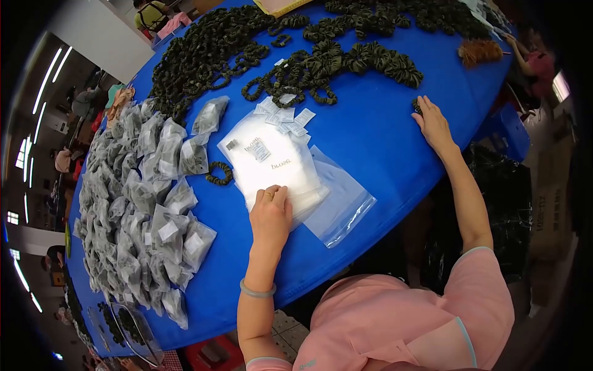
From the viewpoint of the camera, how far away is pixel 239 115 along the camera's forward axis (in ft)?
1.537

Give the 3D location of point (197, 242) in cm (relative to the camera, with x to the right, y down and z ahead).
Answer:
(-23.0, 12.8, 39.4)

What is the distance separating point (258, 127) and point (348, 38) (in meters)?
0.431

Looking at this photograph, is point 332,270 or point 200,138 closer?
point 332,270

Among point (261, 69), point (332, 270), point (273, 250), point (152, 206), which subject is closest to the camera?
point (273, 250)

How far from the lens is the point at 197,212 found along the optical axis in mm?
434

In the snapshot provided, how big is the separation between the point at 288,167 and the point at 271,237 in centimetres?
15.8

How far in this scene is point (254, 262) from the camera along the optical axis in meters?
0.315

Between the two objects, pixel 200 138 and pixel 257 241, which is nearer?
pixel 257 241

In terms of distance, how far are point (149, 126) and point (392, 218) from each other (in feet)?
2.425

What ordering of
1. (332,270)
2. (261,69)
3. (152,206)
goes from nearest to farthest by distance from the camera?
(332,270) < (152,206) < (261,69)

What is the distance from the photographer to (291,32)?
1.661ft

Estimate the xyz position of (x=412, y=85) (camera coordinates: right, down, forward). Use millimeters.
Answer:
(316, -276, 380)

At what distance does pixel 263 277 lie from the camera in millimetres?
307

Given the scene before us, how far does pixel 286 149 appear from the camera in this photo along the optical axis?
0.414 m

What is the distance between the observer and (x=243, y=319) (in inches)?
11.72

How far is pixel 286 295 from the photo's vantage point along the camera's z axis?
0.367 metres

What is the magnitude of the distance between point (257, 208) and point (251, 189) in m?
0.092

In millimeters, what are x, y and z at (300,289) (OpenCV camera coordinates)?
(12, 216, 363)

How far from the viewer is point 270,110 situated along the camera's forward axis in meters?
0.443

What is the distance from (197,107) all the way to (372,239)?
632 mm

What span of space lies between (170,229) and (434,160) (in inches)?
25.05

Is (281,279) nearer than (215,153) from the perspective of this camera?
Yes
